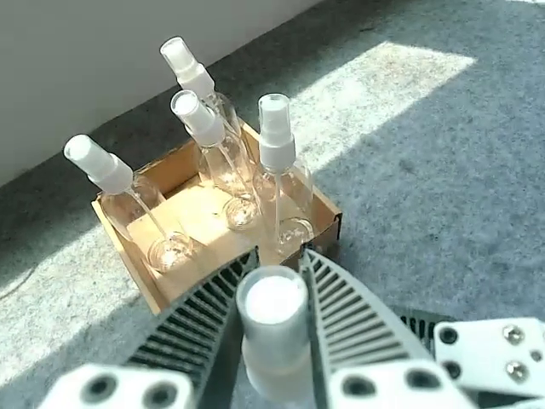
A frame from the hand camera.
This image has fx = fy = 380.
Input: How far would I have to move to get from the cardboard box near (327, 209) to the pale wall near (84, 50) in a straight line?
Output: 29.5cm.
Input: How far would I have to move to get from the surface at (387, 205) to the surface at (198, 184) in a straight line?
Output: 18.0cm.
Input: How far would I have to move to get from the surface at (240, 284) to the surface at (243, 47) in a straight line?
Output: 44.9cm.
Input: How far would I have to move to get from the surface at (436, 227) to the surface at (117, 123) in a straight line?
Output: 35.9cm.
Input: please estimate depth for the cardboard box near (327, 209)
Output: 29.8cm.
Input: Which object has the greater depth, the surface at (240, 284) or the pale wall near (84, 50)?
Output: The pale wall near (84, 50).
